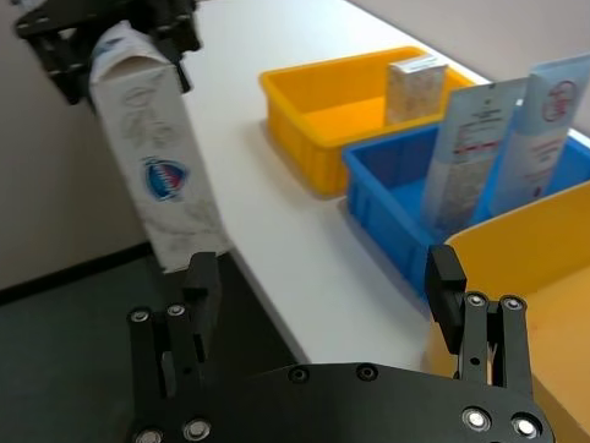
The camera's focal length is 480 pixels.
> Estimate the distance that separates the surface at (83, 209) and the surface at (362, 398). Answer in a sentence.
The surface at (83, 209) and the surface at (362, 398) sit about 1256 mm from each other.
> Between the surface at (572, 311) and the surface at (25, 192), how far is it? Answer in a sentence.
The real-world distance between the surface at (25, 192) and the surface at (572, 311) is approximately 1141 mm.
> Depth reading at the surface at (362, 398)? Answer in a sentence.
By my estimate, the surface at (362, 398) is 118 mm from the camera.
> Which is nearer to us in this shot, the surface at (572, 311) or the surface at (83, 209)? Answer in a sentence.
From the camera's viewpoint, the closer of the surface at (572, 311) and the surface at (83, 209) is the surface at (572, 311).
> I need to know which of the surface at (353, 171) and the surface at (441, 77) is farther from the camera. Answer in a sentence.
Measured from the camera, the farther of the surface at (353, 171) and the surface at (441, 77) is the surface at (441, 77).
